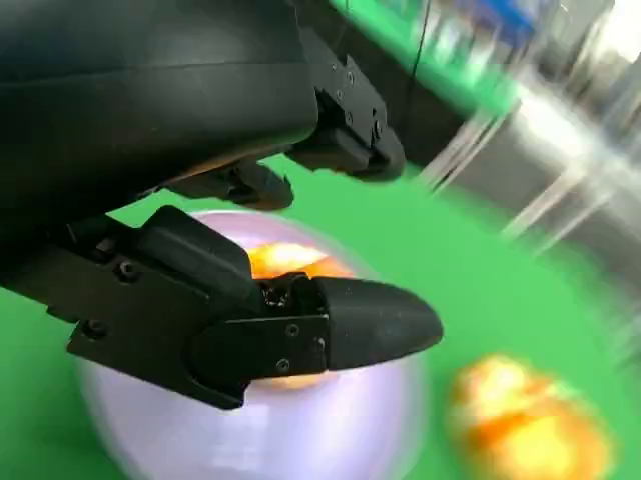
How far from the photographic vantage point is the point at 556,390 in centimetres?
38.3

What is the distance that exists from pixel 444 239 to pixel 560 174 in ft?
2.463

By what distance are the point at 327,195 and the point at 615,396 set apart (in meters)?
0.391

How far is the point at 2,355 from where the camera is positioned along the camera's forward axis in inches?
7.14

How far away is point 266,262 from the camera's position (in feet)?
0.899

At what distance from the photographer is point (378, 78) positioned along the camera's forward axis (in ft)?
2.815

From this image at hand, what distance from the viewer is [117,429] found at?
17.6 cm

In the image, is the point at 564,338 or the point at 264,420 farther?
the point at 564,338

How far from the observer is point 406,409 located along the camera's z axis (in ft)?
0.814

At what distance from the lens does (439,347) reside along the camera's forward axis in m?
0.342

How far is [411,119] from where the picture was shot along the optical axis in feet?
2.989

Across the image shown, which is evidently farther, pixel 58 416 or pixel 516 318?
pixel 516 318

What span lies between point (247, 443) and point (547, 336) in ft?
1.250

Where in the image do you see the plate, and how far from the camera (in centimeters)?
[299,440], 22.2 centimeters

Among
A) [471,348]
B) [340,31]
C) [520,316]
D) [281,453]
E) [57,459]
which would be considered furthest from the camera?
[340,31]

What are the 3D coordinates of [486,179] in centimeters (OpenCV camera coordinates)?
(43.3, -16.8, 106.4)

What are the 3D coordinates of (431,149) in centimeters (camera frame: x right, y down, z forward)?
(25.5, -22.4, 95.6)
